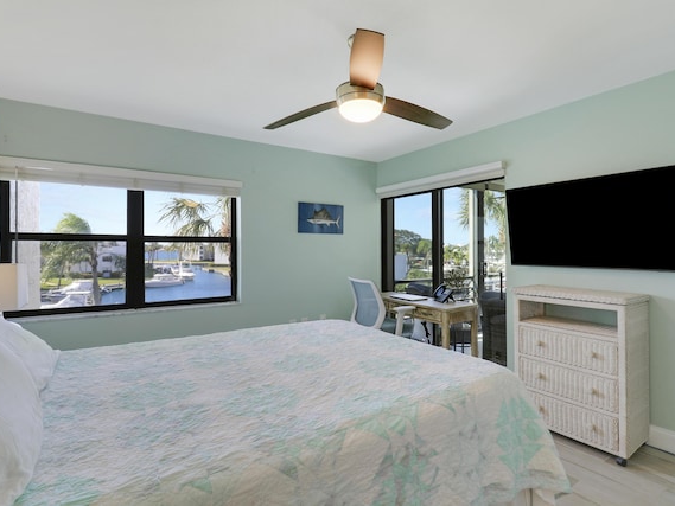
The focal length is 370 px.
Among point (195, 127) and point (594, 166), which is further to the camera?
point (195, 127)

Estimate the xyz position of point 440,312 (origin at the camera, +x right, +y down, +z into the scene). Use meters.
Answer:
(0.99, 0.57, 3.52)

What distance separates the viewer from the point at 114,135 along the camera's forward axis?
10.6ft

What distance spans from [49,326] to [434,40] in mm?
3513

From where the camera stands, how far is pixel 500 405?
150 cm

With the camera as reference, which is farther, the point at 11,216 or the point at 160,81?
the point at 11,216

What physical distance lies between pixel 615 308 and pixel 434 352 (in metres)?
1.22

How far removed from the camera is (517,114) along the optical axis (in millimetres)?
3058

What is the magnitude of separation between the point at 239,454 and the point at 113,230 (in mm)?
3041

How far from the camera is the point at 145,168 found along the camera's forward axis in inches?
133

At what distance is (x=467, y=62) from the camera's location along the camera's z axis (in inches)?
87.8

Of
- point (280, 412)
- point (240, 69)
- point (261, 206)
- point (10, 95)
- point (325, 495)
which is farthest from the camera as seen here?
point (261, 206)

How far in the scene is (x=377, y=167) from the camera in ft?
15.7

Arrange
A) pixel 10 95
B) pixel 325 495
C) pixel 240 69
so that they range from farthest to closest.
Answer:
pixel 10 95
pixel 240 69
pixel 325 495

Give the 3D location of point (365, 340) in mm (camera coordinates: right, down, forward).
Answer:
(176, 538, 2258)

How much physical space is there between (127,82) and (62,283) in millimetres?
1842

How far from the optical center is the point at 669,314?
91.6 inches

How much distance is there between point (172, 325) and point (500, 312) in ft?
10.3

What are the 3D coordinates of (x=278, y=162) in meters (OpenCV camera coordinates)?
(-0.64, -0.99, 4.05)

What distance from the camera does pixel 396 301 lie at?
4.05m

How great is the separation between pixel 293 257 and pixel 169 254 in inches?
49.7

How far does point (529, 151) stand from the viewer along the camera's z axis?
3073 mm

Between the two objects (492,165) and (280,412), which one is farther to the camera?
(492,165)
